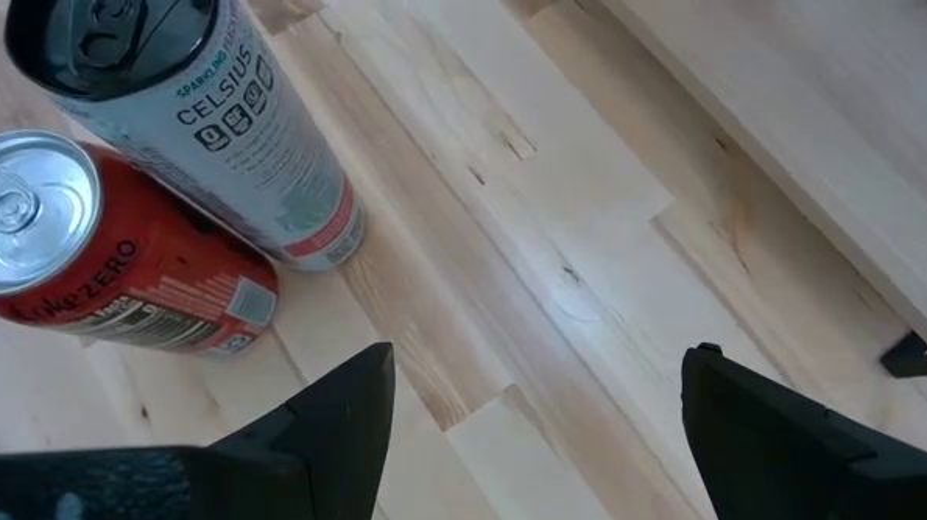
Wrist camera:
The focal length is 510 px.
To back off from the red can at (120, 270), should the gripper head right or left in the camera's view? right
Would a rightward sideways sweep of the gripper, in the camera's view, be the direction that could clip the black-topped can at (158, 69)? no
